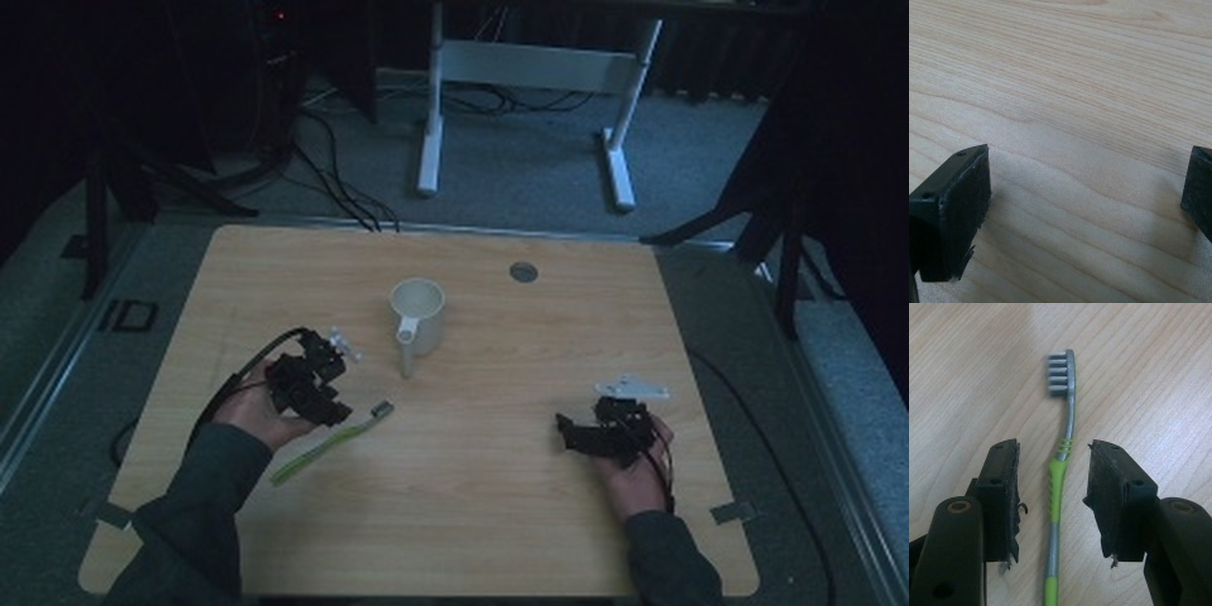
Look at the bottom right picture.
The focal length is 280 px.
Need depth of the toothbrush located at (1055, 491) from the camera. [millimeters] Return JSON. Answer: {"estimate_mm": 163}
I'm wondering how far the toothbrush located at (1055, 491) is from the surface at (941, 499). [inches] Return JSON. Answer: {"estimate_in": 2.9}
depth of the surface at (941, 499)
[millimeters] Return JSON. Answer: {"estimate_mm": 166}
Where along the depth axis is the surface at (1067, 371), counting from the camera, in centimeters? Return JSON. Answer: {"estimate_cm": 16.6}
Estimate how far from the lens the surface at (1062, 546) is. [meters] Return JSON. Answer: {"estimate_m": 0.171}
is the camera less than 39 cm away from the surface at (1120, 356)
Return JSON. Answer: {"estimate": true}
